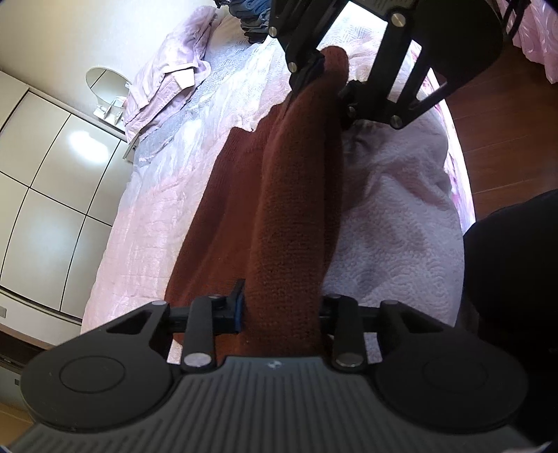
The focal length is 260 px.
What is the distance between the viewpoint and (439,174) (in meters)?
0.173

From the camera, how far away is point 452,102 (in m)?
0.741

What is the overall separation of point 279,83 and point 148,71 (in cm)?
107.4

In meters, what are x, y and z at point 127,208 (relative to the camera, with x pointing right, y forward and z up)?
(-0.678, 1.051, 0.073)

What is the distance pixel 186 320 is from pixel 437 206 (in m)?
0.176

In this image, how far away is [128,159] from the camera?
2.307 m

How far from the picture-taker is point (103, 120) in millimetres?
2140

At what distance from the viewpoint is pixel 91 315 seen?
36.70 inches

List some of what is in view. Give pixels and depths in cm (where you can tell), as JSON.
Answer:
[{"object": "pale lilac shirt", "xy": [167, 77], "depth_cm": 87.7}, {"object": "white textured blanket", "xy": [394, 216], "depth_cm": 16.8}, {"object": "brown sweater", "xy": [293, 195], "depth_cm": 12.0}, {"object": "round white mirror", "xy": [105, 80]}, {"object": "pink bedspread", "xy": [157, 209], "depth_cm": 64.3}]

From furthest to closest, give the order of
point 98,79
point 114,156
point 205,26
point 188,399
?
1. point 114,156
2. point 98,79
3. point 205,26
4. point 188,399

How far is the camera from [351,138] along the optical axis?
0.215 metres

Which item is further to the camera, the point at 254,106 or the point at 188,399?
the point at 254,106

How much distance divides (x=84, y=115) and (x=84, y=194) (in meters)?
0.907

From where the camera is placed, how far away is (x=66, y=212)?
1893 millimetres

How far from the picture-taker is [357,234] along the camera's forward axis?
0.178 metres

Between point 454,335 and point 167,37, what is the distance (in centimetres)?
140.5

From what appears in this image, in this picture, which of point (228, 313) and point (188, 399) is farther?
point (228, 313)

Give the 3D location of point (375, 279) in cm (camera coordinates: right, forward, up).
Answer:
(6.5, 15.9, -3.6)
